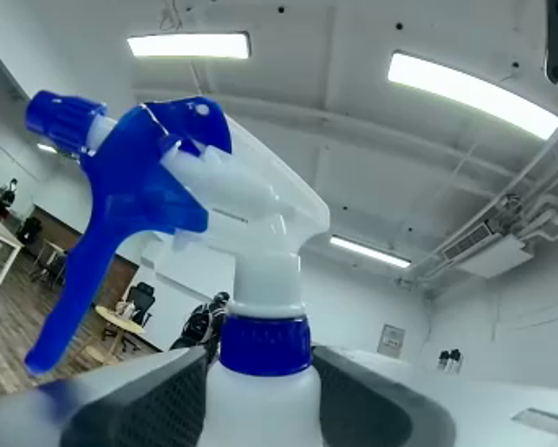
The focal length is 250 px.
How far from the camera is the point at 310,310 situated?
4.23 meters

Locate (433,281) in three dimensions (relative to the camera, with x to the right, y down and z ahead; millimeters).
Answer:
(2747, 1007, 3966)

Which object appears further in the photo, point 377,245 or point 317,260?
point 317,260

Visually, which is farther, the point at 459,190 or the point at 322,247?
the point at 322,247

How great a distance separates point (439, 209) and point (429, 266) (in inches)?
48.81

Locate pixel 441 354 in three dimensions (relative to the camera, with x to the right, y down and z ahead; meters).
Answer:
(2.426, 1.910, 3.045)

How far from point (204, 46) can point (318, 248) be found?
3.75 meters

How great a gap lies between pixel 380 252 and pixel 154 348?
423.6 cm

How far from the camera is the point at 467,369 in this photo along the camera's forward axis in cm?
252.8

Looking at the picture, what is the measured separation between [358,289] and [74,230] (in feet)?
21.39

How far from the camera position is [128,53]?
2540 mm

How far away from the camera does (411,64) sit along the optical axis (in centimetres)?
120.1

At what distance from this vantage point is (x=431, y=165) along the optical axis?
2352 mm

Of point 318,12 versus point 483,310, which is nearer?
point 318,12

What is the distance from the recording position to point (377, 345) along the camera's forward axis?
3.90m

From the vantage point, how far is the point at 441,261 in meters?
3.39

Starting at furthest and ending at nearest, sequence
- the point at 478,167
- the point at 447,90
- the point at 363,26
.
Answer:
the point at 478,167
the point at 363,26
the point at 447,90

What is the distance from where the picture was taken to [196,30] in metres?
2.20

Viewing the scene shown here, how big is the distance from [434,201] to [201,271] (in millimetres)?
4106

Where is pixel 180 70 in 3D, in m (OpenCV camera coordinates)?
(-1.214, -1.943, 2.689)

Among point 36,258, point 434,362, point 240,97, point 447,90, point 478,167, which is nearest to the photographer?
point 447,90

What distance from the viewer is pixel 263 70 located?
7.971ft

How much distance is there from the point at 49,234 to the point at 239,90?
20.265ft
